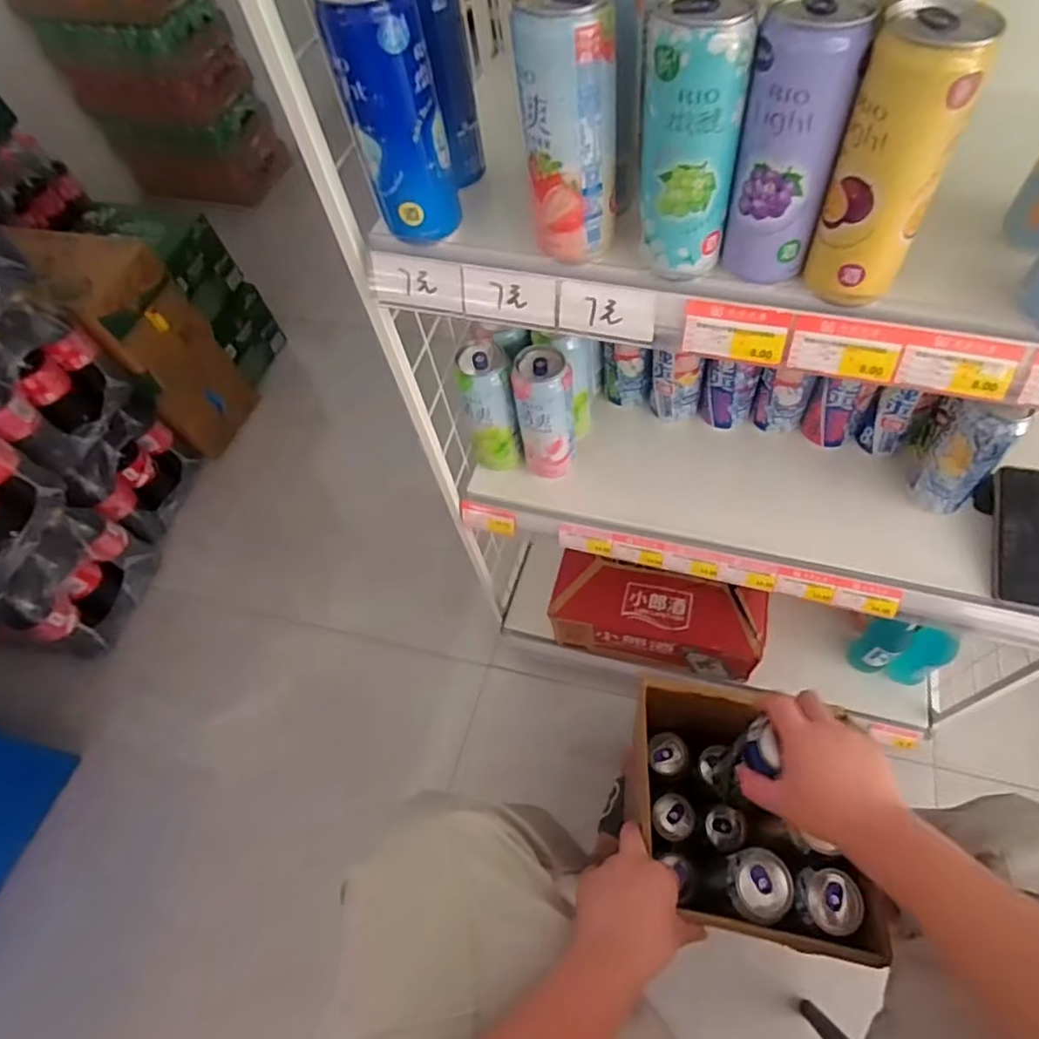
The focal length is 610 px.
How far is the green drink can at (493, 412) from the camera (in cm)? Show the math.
Opposite edges: (477, 339), (497, 470)
Actual span ≈ 15.5 cm
Span in the image = √((497 − 477)² + (470 − 339)²) = 133 px
Depth = focal length × actual span ÷ span in the image = 610 × 15.5 ÷ 133 = 71.1 cm
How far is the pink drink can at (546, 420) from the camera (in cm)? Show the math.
Opposite edges: (539, 345), (546, 478)
Actual span ≈ 15.3 cm
Span in the image = √((546 − 539)² + (478 − 345)²) = 133 px
Depth = focal length × actual span ÷ span in the image = 610 × 15.3 ÷ 133 = 70.2 cm
